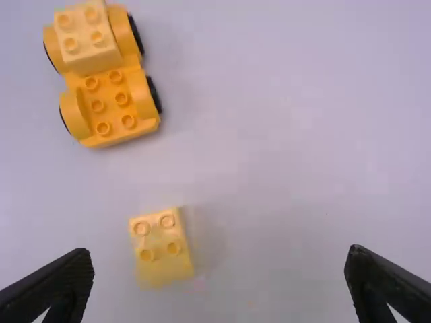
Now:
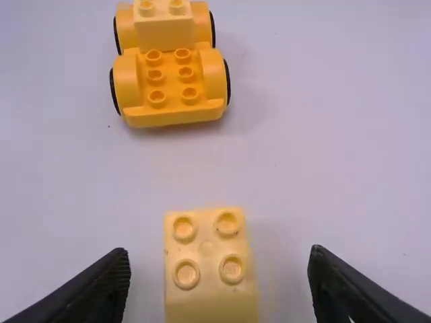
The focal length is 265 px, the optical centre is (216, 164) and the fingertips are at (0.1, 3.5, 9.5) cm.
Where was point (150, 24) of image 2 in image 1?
[79, 60]
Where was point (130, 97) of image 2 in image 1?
[82, 130]
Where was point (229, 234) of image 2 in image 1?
[169, 226]
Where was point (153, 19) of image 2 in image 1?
[81, 56]
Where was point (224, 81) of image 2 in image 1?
[152, 104]
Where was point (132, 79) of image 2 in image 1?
[78, 115]
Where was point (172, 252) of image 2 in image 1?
[136, 243]
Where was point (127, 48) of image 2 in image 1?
[64, 72]
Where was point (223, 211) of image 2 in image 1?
[164, 214]
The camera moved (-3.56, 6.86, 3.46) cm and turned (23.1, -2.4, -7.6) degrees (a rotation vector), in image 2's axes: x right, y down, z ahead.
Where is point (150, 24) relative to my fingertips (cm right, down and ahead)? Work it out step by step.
In image 1: (79, 60)
Lens distortion: small
Without the rotation = (79, 60) rotated by (-23.1, 2.4, 7.6) degrees = (110, 158)
Parallax in y = 158 - 24 = 134 px
Pixels from centre = 158 - 164 = -6 px
Depth = (focal length * move down - pixels from centre * move ahead) / parallax = (265 * 6.86 - (-6) * 3.46) / 134 = (1817.9 - (-20.76)) / 134 = 1838.66 / 134 = 13.7 cm
Right of the camera = (x - centre x) * depth / focal length = (150 - 216) * 13.7 / 265 = -3.4 cm
Down from the camera = (y - centre y) * depth / focal length = (24 - 164) * 13.7 / 265 = -7.2 cm
Offset = (right, down, depth) - fingertips = (-3.4, -7.2, 13.7) - (0.1, 3.5, 9.5) = (-3.5, -10.7, 4.2) cm
Would the fingertips close on that exact spot? no
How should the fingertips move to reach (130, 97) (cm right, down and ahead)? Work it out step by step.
In image 1: (82, 130)
Lens distortion: small
Without the rotation = (82, 130) rotated by (-23.1, 2.4, 7.6) degrees = (92, 221)
Parallax in y = 221 - 97 = 124 px
Pixels from centre = 221 - 164 = 57 px
Depth = (focal length * move down - pixels from centre * move ahead) / parallax = (265 * 6.86 - 57 * 3.46) / 124 = (1817.9 - 197.22) / 124 = 1620.68 / 124 = 13.1 cm
Right of the camera = (x - centre x) * depth / focal length = (130 - 216) * 13.1 / 265 = -4.3 cm
Down from the camera = (y - centre y) * depth / focal length = (97 - 164) * 13.1 / 265 = -3.3 cm
Offset = (right, down, depth) - fingertips = (-4.3, -3.3, 13.1) - (0.1, 3.5, 9.5) = (-4.4, -6.8, 3.6) cm
Would the fingertips close on that exact spot? no
